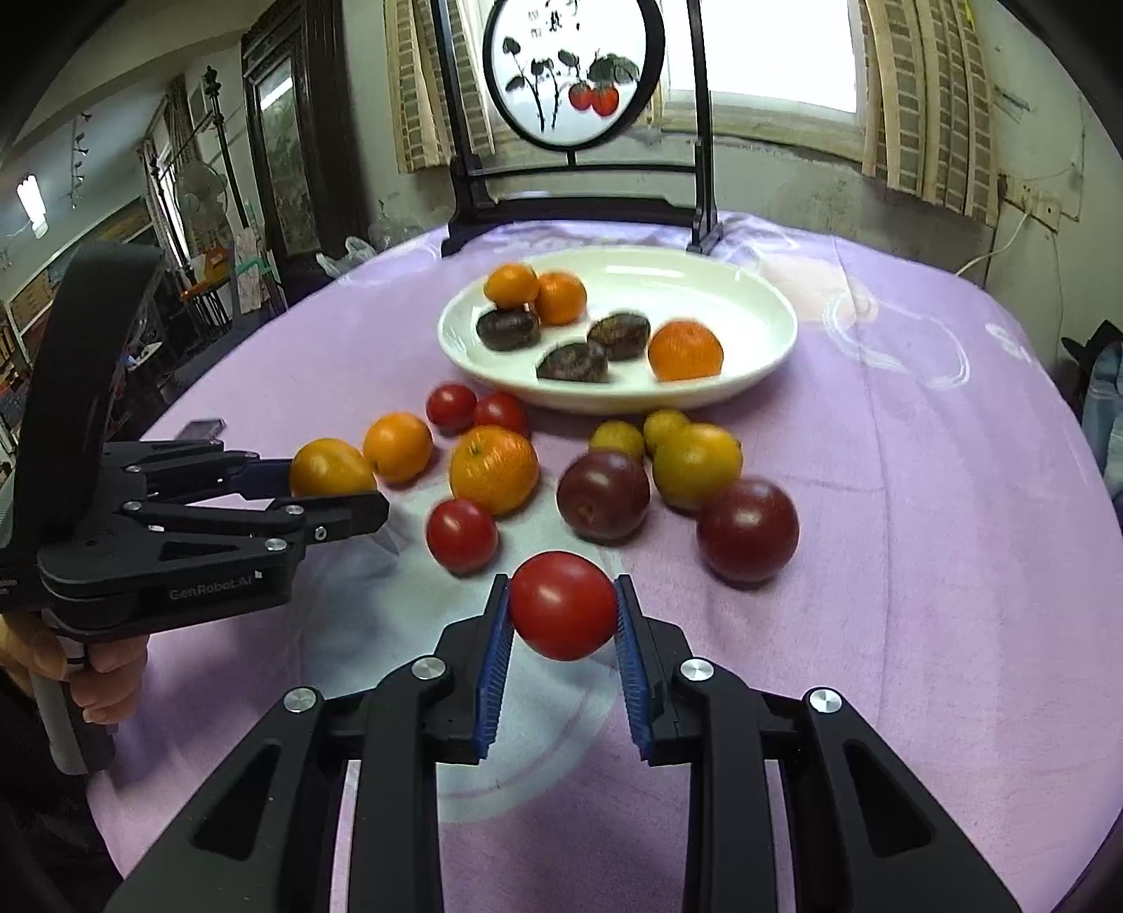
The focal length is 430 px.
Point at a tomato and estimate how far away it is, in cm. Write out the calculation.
Position in the image: (562, 603)
Opposite edges: (563, 551), (563, 661)
Span in pixels = 661 - 551 = 110 px
Real span ≈ 2.8 cm
Distance = focal length * real span / span in pixels = 430 * 2.8 / 110 = 10.9 cm
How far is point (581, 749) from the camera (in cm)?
12.7
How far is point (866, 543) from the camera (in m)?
0.165
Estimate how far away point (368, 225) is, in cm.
136.0
